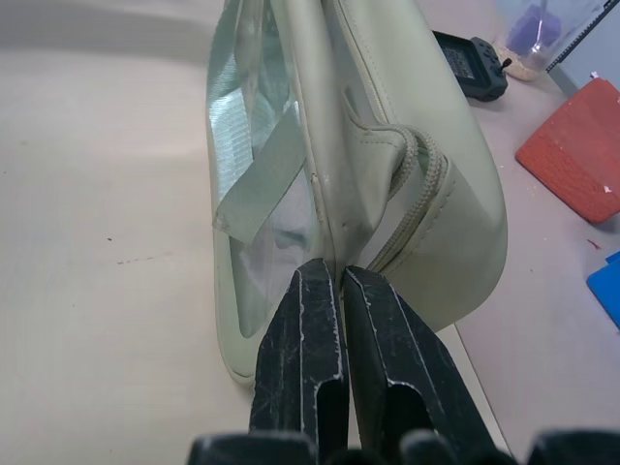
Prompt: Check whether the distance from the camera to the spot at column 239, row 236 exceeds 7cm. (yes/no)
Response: yes

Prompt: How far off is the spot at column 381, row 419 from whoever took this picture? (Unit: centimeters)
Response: 6.2

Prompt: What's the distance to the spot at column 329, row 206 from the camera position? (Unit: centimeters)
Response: 8.9

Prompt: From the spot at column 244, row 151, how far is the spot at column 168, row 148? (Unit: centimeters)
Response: 10.4

